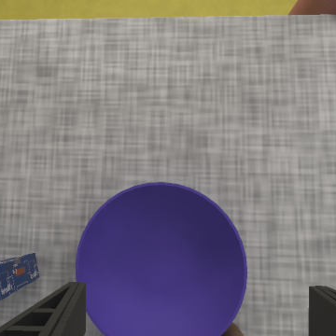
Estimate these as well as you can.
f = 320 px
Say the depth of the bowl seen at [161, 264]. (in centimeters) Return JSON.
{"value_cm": 37.3}
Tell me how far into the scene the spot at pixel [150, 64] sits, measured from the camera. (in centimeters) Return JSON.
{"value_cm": 40.7}
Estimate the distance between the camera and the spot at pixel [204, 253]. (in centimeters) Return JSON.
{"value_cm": 37.3}
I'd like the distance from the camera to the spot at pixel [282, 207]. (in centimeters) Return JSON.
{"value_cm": 38.9}
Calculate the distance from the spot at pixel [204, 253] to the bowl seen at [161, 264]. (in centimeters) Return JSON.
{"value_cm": 5.0}
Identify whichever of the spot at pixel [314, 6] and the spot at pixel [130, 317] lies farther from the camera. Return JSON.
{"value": "spot at pixel [314, 6]"}
